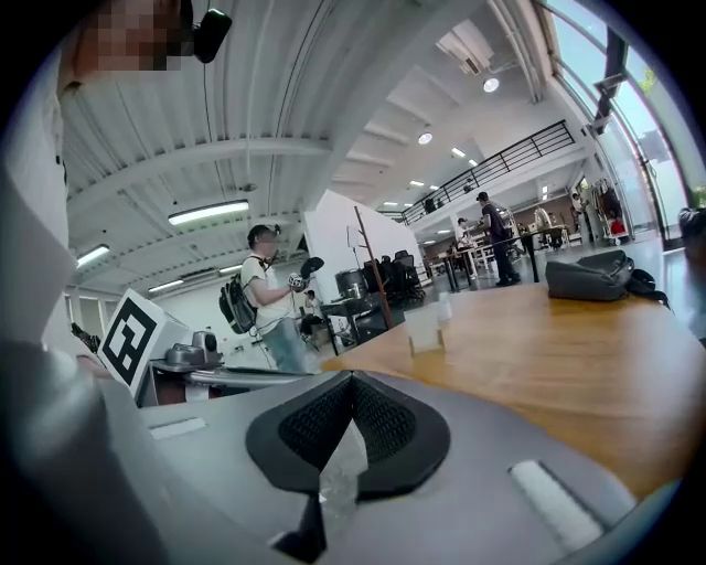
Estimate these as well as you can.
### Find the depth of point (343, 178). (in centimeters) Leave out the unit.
560.4

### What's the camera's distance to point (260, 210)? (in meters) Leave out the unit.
2.675

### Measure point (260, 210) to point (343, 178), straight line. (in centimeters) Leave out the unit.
415.5

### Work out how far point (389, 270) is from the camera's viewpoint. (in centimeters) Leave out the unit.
333.8

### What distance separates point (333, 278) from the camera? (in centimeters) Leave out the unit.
316.1

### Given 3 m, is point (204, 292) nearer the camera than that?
No

